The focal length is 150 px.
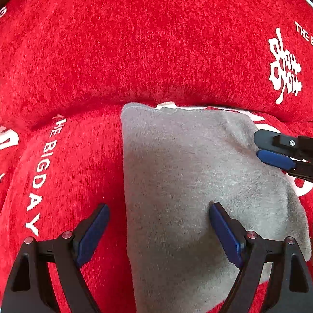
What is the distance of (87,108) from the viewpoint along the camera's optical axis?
0.885 ft

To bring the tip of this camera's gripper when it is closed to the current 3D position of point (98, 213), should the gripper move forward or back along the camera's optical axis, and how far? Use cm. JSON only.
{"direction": "back", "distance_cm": 3.0}

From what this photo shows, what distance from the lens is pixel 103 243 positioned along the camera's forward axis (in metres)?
0.134

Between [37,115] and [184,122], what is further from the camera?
[37,115]

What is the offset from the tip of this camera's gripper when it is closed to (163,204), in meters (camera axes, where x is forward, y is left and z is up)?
(0.000, -0.004, -0.001)

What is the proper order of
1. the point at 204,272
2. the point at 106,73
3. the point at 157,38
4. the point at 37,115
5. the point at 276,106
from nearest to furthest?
the point at 204,272 → the point at 157,38 → the point at 106,73 → the point at 37,115 → the point at 276,106

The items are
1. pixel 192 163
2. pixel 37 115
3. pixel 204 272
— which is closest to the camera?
pixel 204 272

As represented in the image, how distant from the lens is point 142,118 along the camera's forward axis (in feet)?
0.689

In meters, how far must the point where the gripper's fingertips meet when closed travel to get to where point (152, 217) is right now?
0.014

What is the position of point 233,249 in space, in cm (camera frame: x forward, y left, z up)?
(6.5, -4.5, -5.4)

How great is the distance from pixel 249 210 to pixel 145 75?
23.8cm

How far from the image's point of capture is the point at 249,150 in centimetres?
17.3

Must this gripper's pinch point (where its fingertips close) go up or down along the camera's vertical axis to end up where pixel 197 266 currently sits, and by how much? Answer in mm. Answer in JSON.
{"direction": "down", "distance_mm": 45}

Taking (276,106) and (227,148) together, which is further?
(276,106)

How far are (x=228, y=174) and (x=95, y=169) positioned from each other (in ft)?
0.579

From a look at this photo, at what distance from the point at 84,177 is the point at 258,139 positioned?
0.216 m

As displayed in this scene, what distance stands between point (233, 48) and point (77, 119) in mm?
347

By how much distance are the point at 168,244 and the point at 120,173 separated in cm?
11.9

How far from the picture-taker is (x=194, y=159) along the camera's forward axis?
6.27 inches

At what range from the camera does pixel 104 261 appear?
12.1cm

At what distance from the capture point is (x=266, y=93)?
0.251 meters

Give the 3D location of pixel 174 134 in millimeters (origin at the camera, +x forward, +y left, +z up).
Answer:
(187, -22, 28)

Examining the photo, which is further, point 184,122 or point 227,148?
point 184,122

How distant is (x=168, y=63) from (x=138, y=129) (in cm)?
12.4

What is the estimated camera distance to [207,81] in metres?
0.232

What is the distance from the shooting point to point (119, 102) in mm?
268

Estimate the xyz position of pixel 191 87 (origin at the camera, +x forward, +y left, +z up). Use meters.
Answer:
(0.243, -0.063, 0.126)
